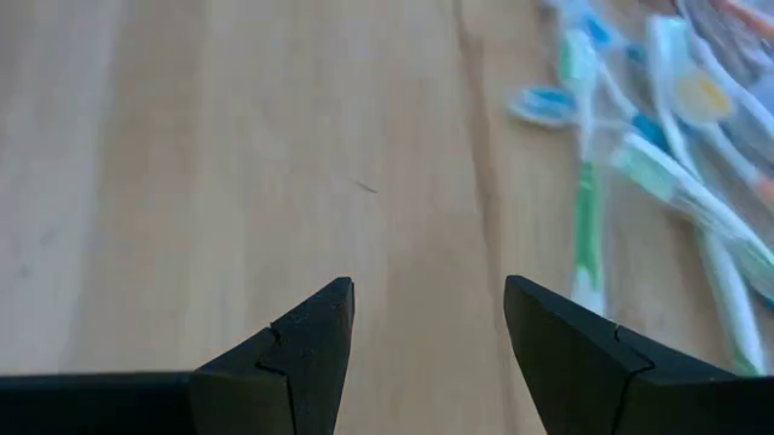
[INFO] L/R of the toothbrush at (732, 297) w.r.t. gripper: Right
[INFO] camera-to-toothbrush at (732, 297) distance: 0.180 meters
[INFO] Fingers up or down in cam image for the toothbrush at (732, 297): Down
